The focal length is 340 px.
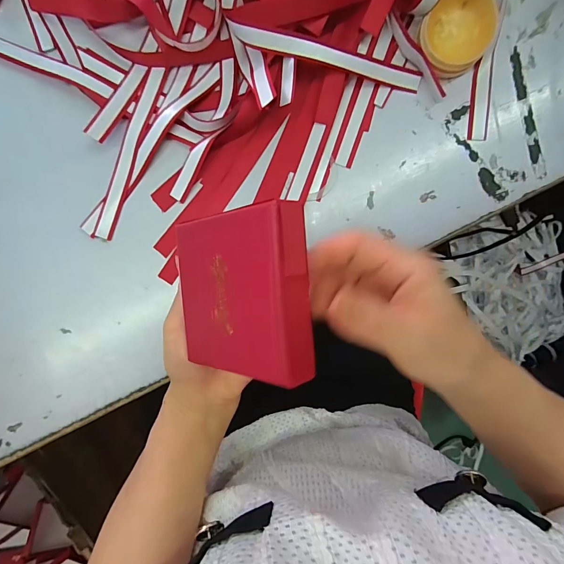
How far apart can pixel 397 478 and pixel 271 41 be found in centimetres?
32.4

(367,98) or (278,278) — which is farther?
(367,98)

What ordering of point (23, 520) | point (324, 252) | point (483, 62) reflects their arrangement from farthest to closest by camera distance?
point (23, 520), point (483, 62), point (324, 252)

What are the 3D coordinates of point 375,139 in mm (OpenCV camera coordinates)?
(80, -122, 296)

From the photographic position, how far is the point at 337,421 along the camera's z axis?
0.322m

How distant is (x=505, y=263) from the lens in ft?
2.286

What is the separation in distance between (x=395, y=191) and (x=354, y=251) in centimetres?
14.4

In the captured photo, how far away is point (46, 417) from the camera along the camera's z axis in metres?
0.309

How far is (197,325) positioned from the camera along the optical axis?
0.210 m

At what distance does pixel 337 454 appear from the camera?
27.2 cm

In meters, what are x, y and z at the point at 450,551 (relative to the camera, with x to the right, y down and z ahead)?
(0.081, 0.130, 0.160)

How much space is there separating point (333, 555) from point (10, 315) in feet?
1.089

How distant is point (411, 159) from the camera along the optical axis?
0.973 ft

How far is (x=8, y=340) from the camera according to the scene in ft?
1.012

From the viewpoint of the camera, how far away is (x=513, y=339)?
704 millimetres

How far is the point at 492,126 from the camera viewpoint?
0.962ft

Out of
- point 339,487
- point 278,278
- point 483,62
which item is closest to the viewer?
point 278,278

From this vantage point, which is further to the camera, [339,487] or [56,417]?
[56,417]

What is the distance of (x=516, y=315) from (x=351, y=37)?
27.26 inches

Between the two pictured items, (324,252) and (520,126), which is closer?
(324,252)

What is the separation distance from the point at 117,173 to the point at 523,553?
0.366 meters

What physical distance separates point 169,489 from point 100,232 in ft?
0.714

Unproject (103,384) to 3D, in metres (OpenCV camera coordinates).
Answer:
(-0.168, 0.097, 0.311)
